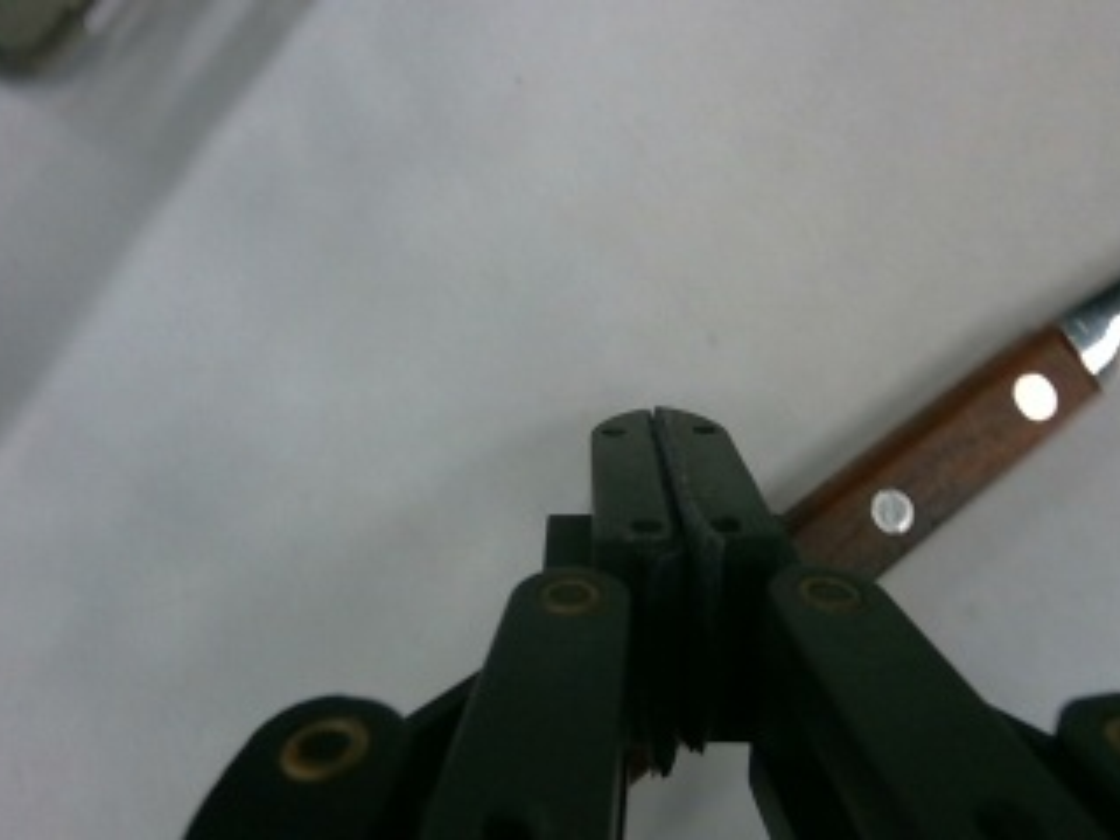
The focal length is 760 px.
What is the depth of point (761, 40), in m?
0.118
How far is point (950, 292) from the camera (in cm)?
11.6
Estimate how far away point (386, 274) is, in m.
0.112
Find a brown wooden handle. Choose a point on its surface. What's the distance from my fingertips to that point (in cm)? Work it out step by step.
Where the fingertips would meet: pixel (660, 464), depth ≈ 11.2 cm
Brown wooden handle: pixel (876, 509), depth ≈ 9.9 cm
Forward = object depth - fingertip depth = 9.9 - 11.2 = -1.3 cm
Right of the fingertips ≈ 2.7 cm
Down from the fingertips ≈ 0.5 cm
Straight-line distance = sqrt(forward^2 + right^2 + down^2) = sqrt((-1.3)^2 + 2.7^2 + 0.5^2) = 3.0 cm
